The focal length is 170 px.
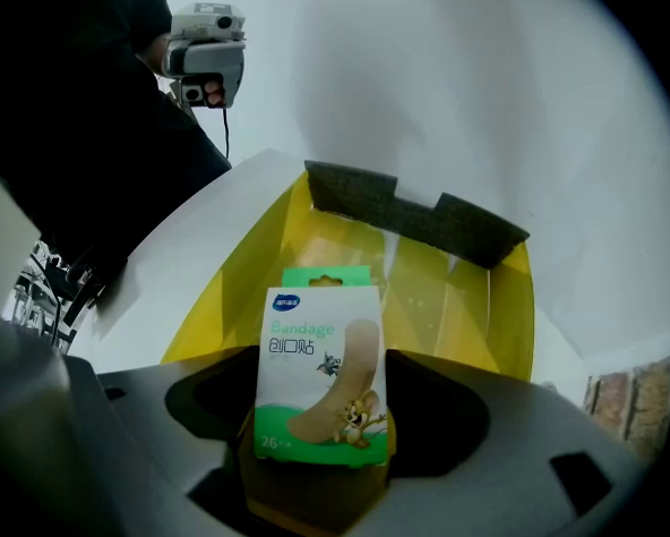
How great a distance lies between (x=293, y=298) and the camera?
0.095 metres

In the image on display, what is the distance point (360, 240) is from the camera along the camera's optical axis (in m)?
0.158

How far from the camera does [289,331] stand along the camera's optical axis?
8.7 cm

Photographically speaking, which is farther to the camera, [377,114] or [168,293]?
[377,114]

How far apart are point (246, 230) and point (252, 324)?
0.355 feet

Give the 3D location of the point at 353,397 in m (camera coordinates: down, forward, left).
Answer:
(0.062, 0.071, -0.010)

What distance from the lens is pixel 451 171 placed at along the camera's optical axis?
0.740 feet

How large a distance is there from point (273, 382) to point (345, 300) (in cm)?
5.8

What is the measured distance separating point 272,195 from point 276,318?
177mm

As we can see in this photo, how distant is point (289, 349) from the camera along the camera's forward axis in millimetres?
82

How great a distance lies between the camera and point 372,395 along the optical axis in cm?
7.2

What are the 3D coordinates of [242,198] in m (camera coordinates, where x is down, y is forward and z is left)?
(-0.095, 0.203, 0.123)

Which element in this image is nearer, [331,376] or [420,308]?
[331,376]

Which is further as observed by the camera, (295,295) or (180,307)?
(180,307)

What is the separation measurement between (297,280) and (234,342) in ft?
0.234

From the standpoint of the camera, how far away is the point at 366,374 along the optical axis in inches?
3.05

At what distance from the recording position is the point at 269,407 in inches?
2.64

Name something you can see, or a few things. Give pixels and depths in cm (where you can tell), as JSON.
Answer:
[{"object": "yellow container", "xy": [498, 314]}, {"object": "small package", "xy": [321, 348], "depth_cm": 8.3}]
